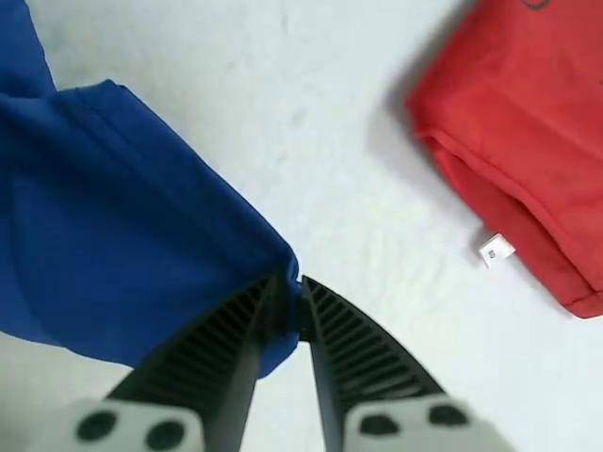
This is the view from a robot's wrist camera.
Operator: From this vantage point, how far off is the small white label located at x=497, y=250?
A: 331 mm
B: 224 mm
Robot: B
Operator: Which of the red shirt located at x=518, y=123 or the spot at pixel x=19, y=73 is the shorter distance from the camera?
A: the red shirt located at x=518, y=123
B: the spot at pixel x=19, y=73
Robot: B
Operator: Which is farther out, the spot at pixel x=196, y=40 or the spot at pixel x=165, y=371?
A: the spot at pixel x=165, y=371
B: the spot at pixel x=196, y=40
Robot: B
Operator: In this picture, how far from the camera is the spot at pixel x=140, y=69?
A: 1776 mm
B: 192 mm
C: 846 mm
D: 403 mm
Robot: B
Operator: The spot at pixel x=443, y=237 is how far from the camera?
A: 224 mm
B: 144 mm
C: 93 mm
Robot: A
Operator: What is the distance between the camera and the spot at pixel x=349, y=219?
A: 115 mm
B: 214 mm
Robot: B
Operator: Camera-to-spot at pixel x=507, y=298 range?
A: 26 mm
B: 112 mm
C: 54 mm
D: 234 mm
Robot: D
